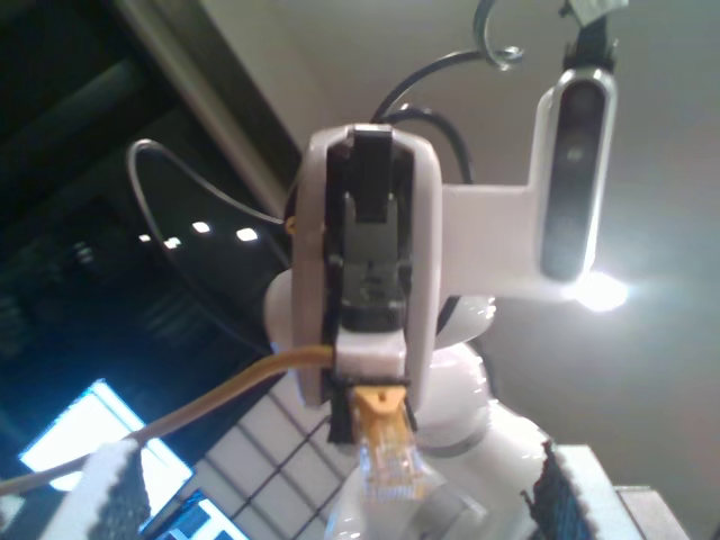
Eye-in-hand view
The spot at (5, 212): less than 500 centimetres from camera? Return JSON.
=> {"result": true}
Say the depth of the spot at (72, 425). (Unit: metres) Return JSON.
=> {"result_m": 1.649}
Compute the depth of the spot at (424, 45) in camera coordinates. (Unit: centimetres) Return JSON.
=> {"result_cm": 176.9}
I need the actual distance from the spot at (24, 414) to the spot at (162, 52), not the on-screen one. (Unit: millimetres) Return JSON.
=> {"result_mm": 1177}
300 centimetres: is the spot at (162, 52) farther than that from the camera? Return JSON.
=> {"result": false}
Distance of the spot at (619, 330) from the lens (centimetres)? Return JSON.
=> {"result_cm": 221.1}
